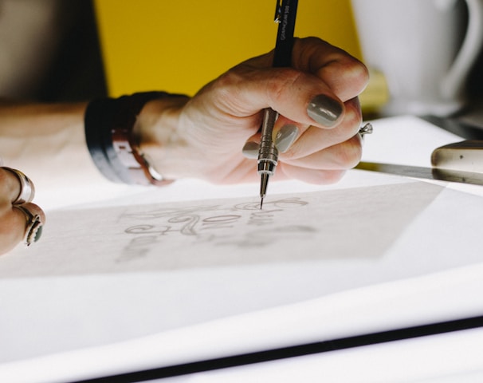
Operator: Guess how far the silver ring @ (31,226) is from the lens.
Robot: 0.310 m
